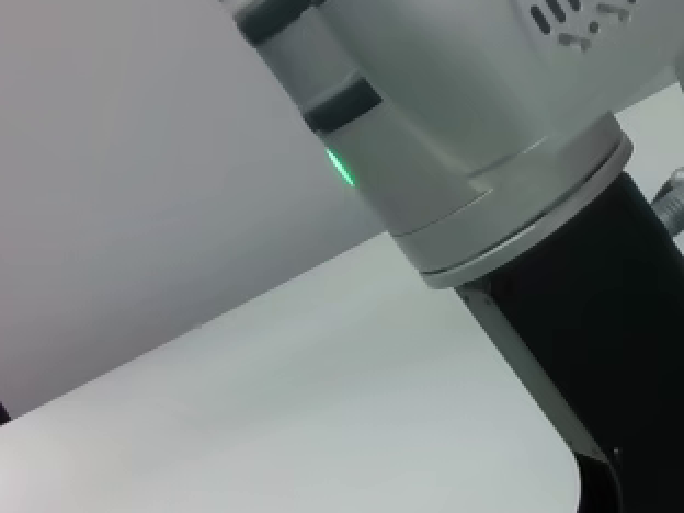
### From this vantage point, how far off is the surface at (128, 452) (millimetres)?
Roughly 659 mm

### In this photo, does the surface at (202, 20) lie less than 1600 mm from the point the shot was taken from?
Yes

### distance camera the surface at (139, 479)
I need it in millimetres.
Roughly 630 mm

### Report the depth value at the surface at (474, 351). I need it in millimetres.
Roughly 593 mm

